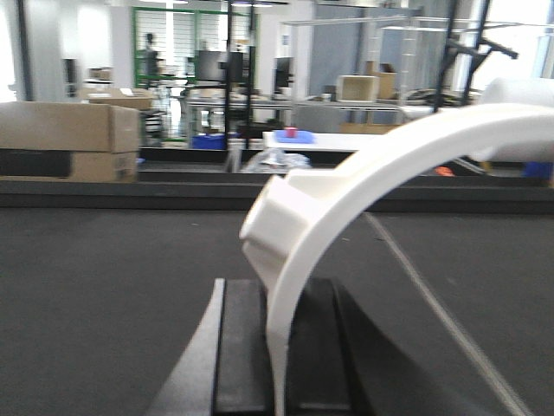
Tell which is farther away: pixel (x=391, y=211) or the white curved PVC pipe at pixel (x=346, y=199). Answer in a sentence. Pixel (x=391, y=211) sits farther back.
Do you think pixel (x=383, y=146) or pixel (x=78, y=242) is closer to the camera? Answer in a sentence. Pixel (x=383, y=146) is the nearer one.
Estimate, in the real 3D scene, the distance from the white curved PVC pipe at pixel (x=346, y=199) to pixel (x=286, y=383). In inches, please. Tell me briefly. Roughly 1.4 in.
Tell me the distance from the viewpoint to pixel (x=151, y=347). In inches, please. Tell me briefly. 25.7 in from the camera.
